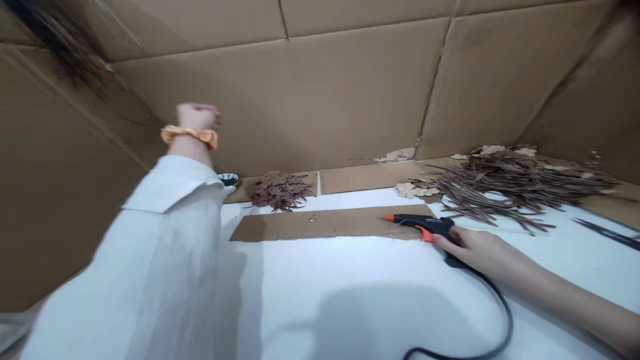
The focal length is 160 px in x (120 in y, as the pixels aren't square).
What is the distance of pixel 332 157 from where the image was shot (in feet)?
1.932

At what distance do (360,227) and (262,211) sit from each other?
24.7 cm

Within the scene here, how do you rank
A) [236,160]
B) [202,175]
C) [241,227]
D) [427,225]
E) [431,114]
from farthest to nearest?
[236,160], [431,114], [241,227], [427,225], [202,175]

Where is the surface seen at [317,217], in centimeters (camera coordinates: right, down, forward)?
(-1.9, 11.9, 37.0)

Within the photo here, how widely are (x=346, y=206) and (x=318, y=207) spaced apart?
0.227ft

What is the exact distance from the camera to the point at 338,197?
0.431m

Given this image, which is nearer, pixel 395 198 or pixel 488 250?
pixel 488 250

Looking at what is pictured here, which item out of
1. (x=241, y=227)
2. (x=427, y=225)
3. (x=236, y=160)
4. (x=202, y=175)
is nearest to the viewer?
(x=202, y=175)

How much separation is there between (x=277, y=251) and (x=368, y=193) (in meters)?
0.270

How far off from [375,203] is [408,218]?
95 millimetres

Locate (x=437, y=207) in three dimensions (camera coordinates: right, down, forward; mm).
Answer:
(246, 86, 356)

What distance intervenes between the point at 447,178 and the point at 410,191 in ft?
0.443

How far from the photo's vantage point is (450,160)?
54.3cm

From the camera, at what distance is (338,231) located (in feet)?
1.070

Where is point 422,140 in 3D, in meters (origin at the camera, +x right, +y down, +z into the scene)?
(0.319, -0.166, 0.535)

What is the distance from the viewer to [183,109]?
267mm

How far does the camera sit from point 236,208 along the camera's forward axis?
440 millimetres

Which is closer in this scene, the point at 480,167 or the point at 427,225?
the point at 427,225

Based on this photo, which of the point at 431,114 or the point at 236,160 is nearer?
the point at 431,114

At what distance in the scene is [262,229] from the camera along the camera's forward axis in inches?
13.83

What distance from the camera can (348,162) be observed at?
0.587m

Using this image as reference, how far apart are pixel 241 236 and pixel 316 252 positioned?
171 millimetres

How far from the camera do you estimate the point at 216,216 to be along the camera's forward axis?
7.46 inches
